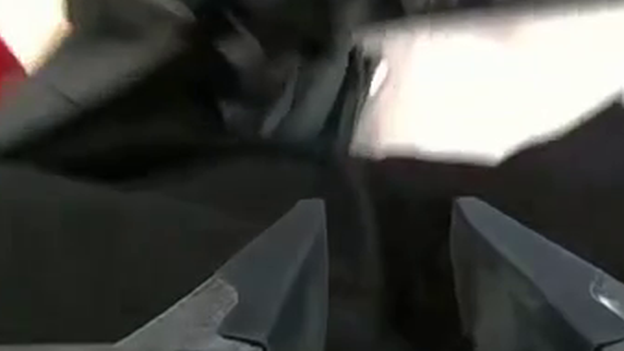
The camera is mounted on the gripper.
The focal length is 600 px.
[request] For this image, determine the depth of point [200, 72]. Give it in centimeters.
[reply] Looks like 22.3 cm.
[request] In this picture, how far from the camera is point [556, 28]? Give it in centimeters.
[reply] 60.5 cm or so.
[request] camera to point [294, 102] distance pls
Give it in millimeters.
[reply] Estimated at 259 mm.
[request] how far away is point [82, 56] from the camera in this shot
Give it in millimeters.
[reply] Point [82, 56] sits about 215 mm away.
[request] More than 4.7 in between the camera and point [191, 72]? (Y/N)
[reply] Y
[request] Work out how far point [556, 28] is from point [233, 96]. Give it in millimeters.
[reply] ~481 mm
